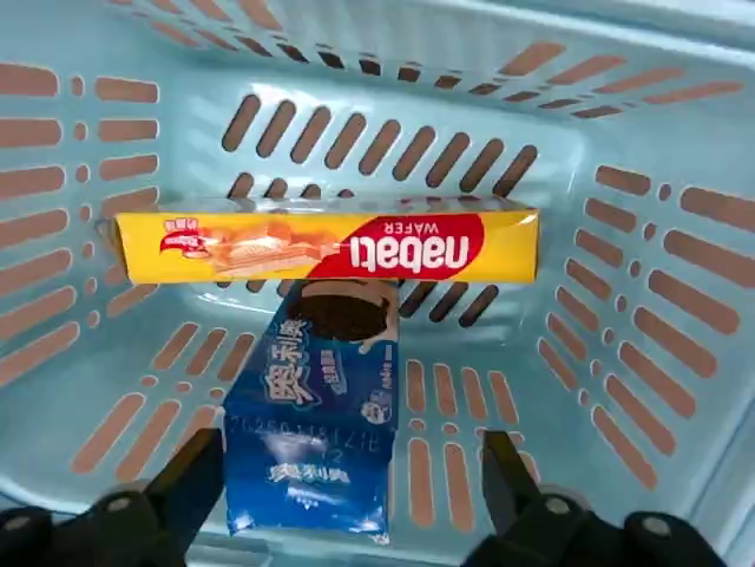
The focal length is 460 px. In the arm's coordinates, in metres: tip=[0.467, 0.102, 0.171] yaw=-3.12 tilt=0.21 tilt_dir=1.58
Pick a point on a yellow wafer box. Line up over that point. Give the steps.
Yellow wafer box: at (317, 246)
Where the gripper would land: (355, 438)
Gap right in the image ≈ -0.021 m
Gap up in the image ≈ 0.048 m
Image right, in the arm's axes = (cos(yaw), sin(yaw)) = (cos(-3.12), sin(-3.12)) = (-1.000, -0.022)
Image up, in the arm's axes = (-sin(yaw), cos(yaw)) = (0.022, -1.000)
Move = gap right × image right + gap up × image up = -0.021 × (-1.000, -0.022) + 0.048 × (0.022, -1.000) = (0.022, -0.048) m
New position = tip + move = (0.467, 0.102) + (0.022, -0.048) = (0.489, 0.054) m
Length of the move = √(0.022² + (-0.048)²) = 0.053 m
Lined up already (within 0.02 m)? 0.053 ≥ 0.02, so no
